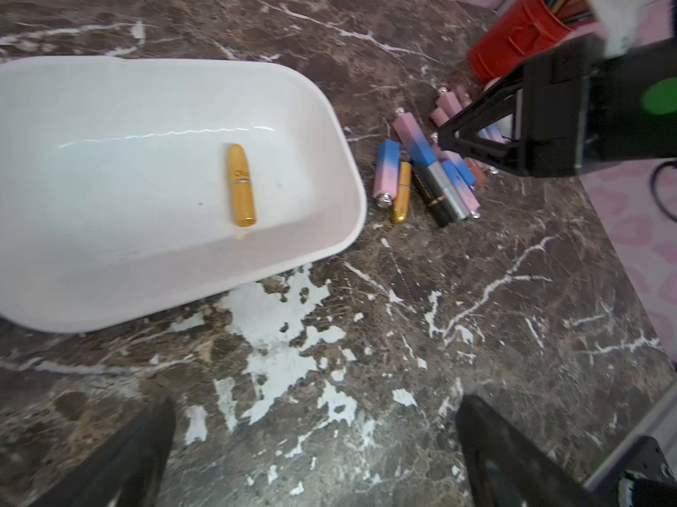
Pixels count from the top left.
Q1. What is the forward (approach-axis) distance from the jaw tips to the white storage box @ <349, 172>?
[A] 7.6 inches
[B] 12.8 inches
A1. A

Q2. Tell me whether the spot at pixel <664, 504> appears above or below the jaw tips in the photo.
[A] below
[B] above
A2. A

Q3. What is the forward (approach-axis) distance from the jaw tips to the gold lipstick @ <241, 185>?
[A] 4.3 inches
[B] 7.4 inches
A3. B

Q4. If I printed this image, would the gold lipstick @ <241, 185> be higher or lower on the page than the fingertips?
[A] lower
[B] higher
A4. B

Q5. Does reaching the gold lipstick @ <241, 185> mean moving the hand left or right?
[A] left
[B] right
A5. A

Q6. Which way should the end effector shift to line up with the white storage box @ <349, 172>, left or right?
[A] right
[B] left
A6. A

